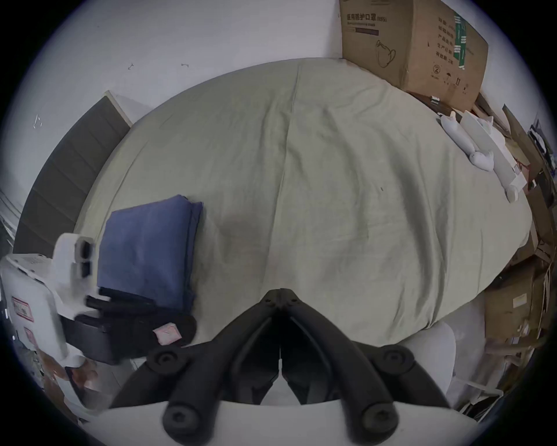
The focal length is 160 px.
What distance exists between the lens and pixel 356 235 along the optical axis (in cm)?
16.7

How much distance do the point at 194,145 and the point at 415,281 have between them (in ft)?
1.43

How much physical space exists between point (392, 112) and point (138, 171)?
65.5 cm

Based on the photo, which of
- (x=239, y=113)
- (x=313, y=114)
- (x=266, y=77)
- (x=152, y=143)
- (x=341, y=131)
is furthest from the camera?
(x=266, y=77)

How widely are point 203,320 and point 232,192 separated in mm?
168

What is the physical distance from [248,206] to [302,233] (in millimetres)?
77

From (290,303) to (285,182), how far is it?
0.530ft

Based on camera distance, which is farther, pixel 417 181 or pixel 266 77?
pixel 266 77

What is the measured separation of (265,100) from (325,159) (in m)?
0.27

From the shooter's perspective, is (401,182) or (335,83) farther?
(335,83)

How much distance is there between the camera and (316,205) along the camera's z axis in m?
0.19

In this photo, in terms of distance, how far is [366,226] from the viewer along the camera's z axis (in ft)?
0.55

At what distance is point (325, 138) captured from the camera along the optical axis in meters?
0.24

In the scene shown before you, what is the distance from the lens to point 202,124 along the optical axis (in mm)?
341

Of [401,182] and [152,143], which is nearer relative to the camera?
[401,182]

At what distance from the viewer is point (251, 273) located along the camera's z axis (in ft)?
0.56

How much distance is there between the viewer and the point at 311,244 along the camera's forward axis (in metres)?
0.17

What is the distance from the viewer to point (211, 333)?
5.77 inches

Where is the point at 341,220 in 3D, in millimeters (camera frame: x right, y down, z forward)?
(71, -3, 177)

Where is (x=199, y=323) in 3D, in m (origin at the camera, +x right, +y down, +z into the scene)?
(-0.091, 0.115, 0.153)

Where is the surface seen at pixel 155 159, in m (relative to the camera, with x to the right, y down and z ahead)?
(-0.313, -0.161, 0.321)

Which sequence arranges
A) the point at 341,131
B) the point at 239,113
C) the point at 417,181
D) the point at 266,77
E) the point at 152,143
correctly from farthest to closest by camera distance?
the point at 266,77, the point at 152,143, the point at 239,113, the point at 341,131, the point at 417,181

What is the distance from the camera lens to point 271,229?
0.609ft
